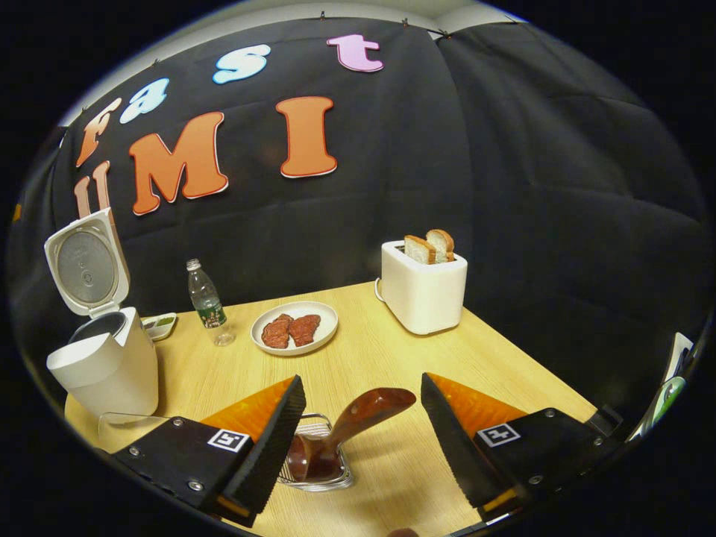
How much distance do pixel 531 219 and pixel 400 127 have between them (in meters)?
0.500

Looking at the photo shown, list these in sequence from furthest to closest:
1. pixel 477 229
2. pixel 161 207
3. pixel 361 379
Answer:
pixel 477 229 → pixel 161 207 → pixel 361 379

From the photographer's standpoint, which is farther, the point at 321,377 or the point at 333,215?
the point at 333,215

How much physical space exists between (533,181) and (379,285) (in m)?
0.594

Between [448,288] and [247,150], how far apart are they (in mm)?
647

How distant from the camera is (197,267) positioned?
434mm

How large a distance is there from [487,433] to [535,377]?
0.351 metres

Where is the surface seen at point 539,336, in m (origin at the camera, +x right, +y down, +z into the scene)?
(0.565, 0.236, 0.556)

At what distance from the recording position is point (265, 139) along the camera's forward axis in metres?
0.548

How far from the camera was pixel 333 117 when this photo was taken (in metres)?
0.563

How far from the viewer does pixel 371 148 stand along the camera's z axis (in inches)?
24.33

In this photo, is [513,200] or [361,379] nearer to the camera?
[361,379]

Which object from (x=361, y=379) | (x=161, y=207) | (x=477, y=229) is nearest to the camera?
(x=361, y=379)

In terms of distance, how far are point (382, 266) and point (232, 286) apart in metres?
0.474

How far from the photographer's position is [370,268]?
29.47 inches

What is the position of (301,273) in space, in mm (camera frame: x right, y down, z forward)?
(-170, 16, 710)

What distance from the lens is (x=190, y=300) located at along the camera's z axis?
659mm

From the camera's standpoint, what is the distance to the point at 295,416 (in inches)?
4.33

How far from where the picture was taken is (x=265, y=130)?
1.760 ft

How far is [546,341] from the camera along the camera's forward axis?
532 millimetres

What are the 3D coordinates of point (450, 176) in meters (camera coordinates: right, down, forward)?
(0.306, -0.346, 0.696)

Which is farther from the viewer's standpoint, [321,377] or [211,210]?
[211,210]

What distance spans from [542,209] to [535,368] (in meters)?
0.490
